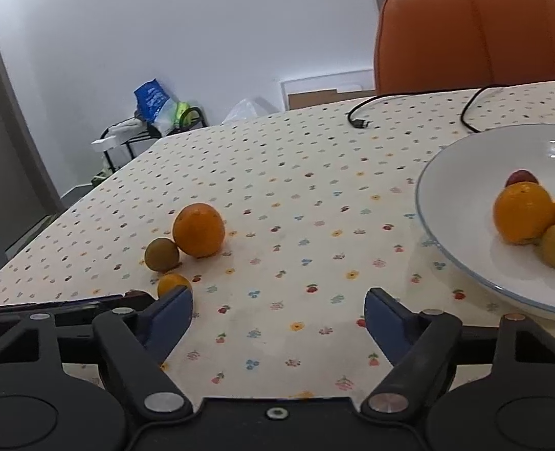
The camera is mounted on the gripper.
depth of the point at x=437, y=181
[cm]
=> Depth: 23.2 cm.
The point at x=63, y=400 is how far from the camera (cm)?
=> That's 5.3 cm.
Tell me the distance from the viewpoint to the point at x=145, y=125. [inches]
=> Maybe 76.9 in.
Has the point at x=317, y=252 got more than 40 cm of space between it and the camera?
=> Nope.
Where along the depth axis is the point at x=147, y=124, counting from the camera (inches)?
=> It's about 76.2 in away.
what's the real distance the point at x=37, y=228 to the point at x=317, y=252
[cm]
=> roughly 272.8 cm
